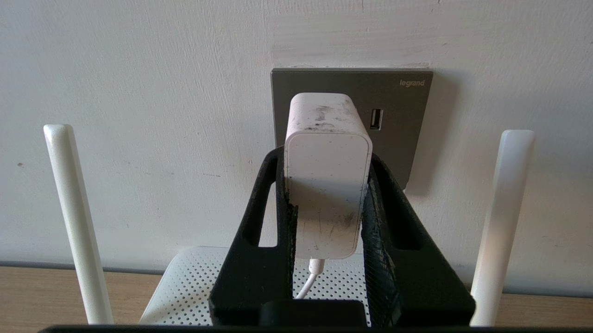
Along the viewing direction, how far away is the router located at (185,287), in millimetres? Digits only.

230

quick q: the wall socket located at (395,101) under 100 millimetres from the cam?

nope

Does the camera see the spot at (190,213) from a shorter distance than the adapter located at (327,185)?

nope

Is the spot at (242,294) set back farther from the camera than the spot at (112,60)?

nope

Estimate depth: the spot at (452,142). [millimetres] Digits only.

192

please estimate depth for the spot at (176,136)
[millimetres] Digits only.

201

